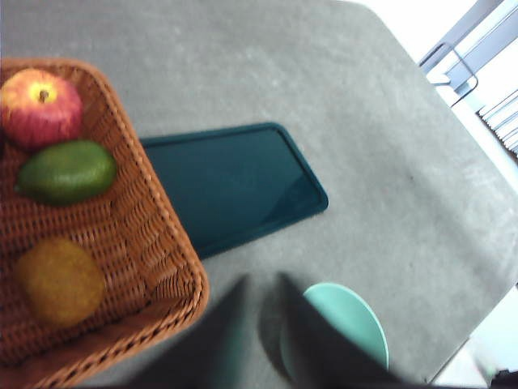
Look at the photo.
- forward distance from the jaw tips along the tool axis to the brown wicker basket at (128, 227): 22.0 cm.
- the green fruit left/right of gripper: Left.
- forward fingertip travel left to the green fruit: 20.2 cm.
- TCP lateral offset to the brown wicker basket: 13.4 cm to the left.
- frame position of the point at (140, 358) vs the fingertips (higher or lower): Lower.
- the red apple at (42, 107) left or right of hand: Left.
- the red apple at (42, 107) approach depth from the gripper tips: 22.1 cm.
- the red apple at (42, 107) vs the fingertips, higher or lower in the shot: Higher.
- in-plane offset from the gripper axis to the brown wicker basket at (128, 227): 13.4 cm to the left, 8.4 cm down.
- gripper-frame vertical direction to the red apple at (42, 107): Up.
